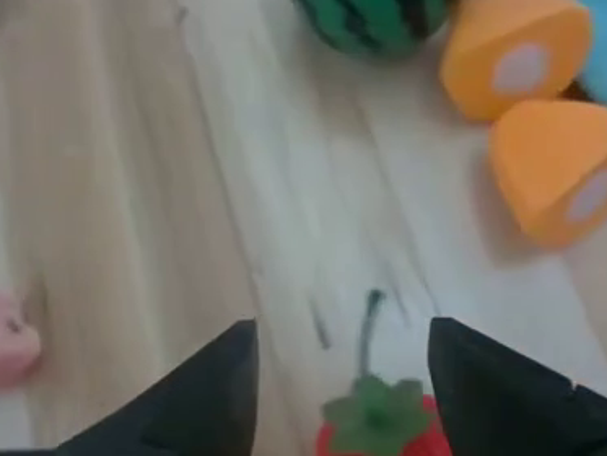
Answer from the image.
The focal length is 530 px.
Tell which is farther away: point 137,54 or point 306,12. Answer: point 137,54
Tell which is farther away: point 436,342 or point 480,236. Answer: point 480,236
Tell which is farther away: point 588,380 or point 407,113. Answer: point 407,113
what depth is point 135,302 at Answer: 168 mm
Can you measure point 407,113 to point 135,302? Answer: 114 mm
